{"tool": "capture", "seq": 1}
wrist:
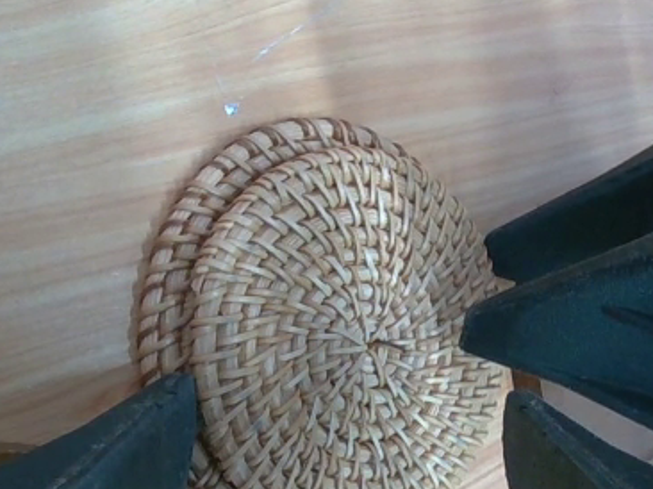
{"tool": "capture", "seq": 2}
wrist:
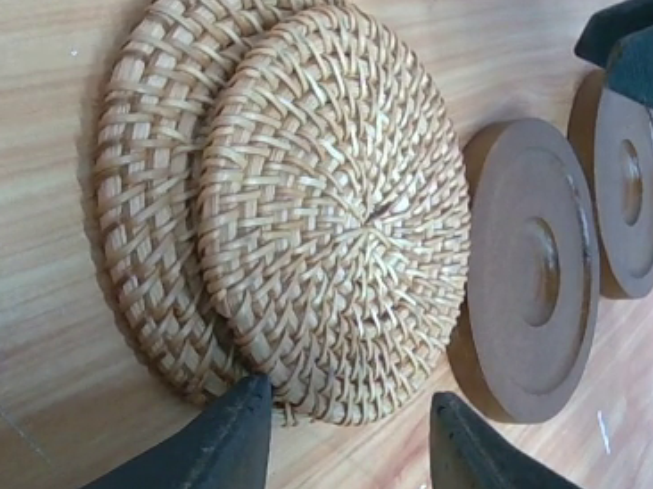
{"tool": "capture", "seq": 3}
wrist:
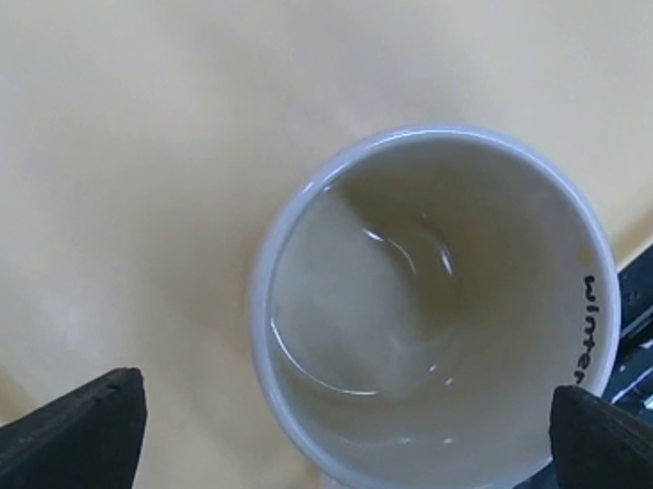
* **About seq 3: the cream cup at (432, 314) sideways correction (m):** right: 0.028
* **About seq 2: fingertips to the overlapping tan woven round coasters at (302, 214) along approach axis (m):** 0.032
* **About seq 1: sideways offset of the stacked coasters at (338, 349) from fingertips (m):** left: 0.002
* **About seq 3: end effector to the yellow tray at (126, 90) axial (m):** 0.111
